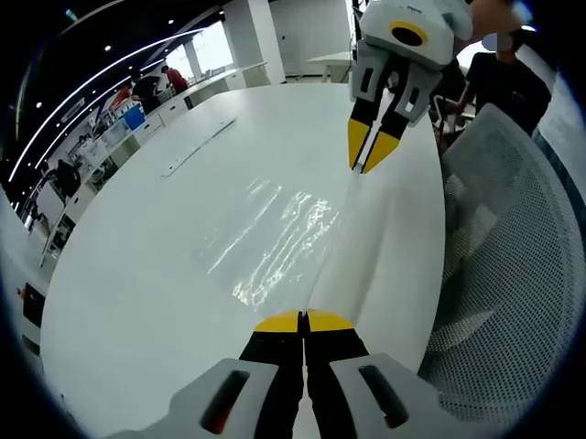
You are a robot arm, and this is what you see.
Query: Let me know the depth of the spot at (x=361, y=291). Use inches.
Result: ~7.4 in.
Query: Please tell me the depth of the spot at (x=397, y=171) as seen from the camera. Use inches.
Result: ~11.4 in.
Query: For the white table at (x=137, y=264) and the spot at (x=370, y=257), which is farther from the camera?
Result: The white table at (x=137, y=264).
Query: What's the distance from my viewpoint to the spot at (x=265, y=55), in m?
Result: ~3.114 m.
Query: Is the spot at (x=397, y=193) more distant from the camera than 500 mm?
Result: No.
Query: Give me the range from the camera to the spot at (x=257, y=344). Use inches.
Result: ~2.8 in.
